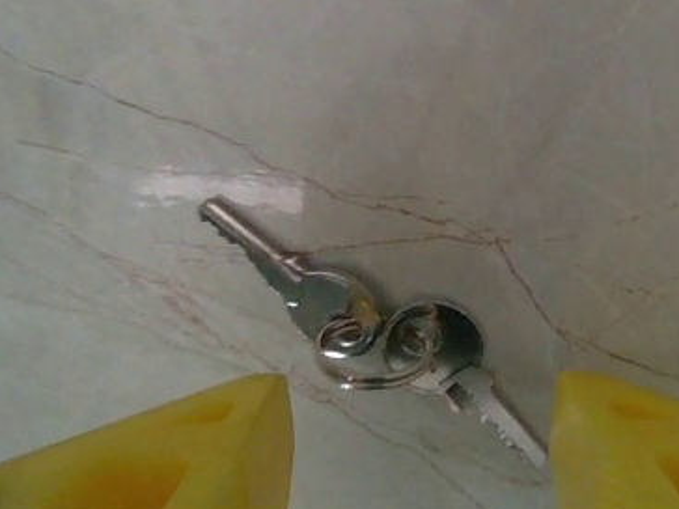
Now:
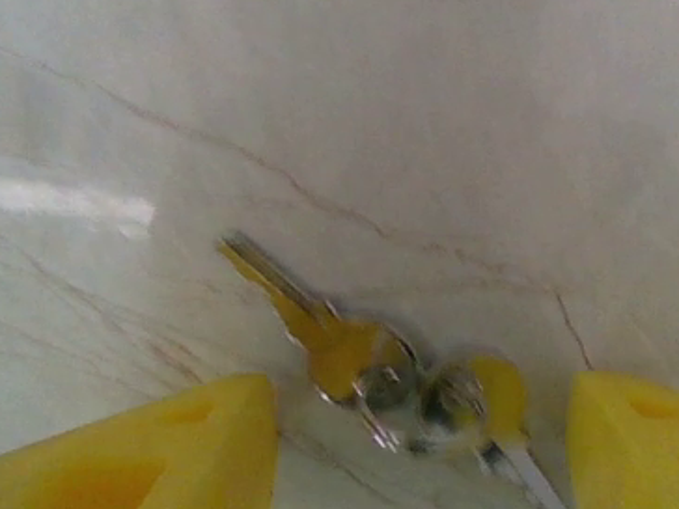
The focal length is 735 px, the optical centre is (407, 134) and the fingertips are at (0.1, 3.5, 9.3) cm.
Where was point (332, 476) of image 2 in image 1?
[328, 413]
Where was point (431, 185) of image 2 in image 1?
[369, 151]
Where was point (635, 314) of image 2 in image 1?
[577, 261]
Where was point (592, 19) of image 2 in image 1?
out of view
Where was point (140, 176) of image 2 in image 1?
[137, 158]
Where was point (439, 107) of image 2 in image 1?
[363, 79]
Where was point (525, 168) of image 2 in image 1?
[449, 129]
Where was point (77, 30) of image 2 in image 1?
[72, 42]
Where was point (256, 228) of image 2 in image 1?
[231, 197]
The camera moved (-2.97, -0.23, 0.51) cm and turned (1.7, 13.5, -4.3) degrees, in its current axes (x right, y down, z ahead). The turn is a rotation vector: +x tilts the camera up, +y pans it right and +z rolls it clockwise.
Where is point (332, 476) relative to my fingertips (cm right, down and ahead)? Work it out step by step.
Same point in image 1: (328, 413)
Lens distortion: small
Corrected for the turn = (328, 413) rotated by (-1.7, -13.5, 4.3) degrees = (119, 442)
Disparity in x = 119 - 332 = -213 px
Pixels from centre = 119 - 407 = -288 px
Depth = (focal length × move right - pixels from centre × move ahead) / disparity = (735 × (-2.97) - (-288) × 0.51) / (-213) = (-2182.95 - (-146.88)) / (-213) = -2036.07 / (-213) = 9.6 cm
Right of the camera = (x - centre x) × depth / focal length = (332 - 407) × 9.6 / 735 = -1.0 cm
Down from the camera = (y - centre y) × depth / focal length = (476 - 134) × 9.6 / 735 = 4.5 cm
From the fingertips = (right, down, depth) - fingertips = (-1.0, 4.5, 9.6) - (0.1, 3.5, 9.3) = (-1.1, 1.0, 0.3) cm
Between the fingers? yes
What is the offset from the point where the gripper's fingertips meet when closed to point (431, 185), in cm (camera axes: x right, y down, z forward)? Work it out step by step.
Same point in image 1: (369, 151)
Lens distortion: small
Corrected for the turn = (369, 151) rotated by (-1.7, -13.5, 4.3) degrees = (188, 164)
Disparity in x = 188 - 431 = -243 px
Pixels from centre = 188 - 407 = -219 px
Depth = (focal length × move right - pixels from centre × move ahead) / disparity = (735 × (-2.97) - (-219) × 0.51) / (-243) = (-2182.95 - (-111.69)) / (-243) = -2071.26 / (-243) = 8.5 cm
Right of the camera = (x - centre x) × depth / focal length = (431 - 407) × 8.5 / 735 = 0.3 cm
Down from the camera = (y - centre y) × depth / focal length = (185 - 134) × 8.5 / 735 = 0.6 cm
From the fingertips = (right, down, depth) - fingertips = (0.3, 0.6, 8.5) - (0.1, 3.5, 9.3) = (0.2, -2.9, -0.8) cm
Between the fingers? no
